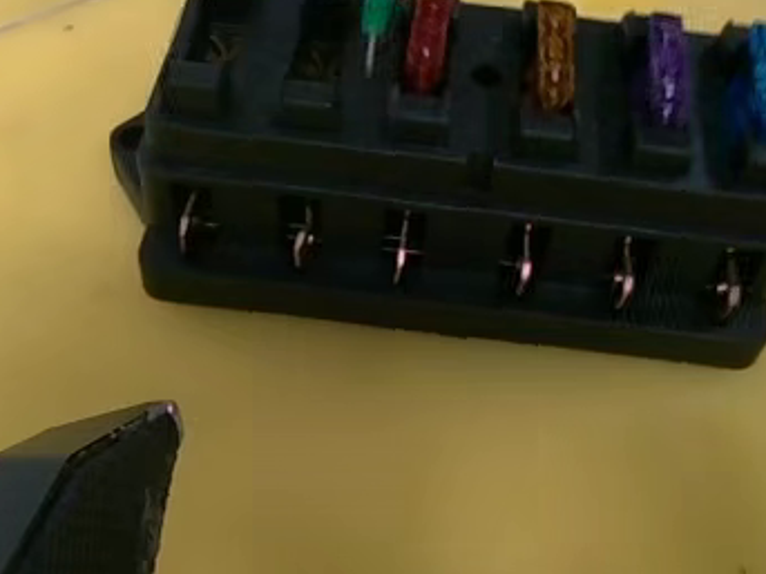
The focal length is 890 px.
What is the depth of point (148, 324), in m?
0.134
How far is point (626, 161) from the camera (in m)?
0.121
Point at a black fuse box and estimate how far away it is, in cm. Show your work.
Pixel: (302, 186)
Opposite edges: (444, 333), (484, 7)
Size in the image = sqrt((484 - 444)^2 + (333 - 7)^2) = 328 px
Actual size: about 4.9 cm
Depth = focal length * actual size / size in the image = 890 * 4.9 / 328 = 13.3 cm
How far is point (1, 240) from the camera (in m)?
0.139
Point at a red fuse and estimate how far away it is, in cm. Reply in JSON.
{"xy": [432, 16], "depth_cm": 12.4}
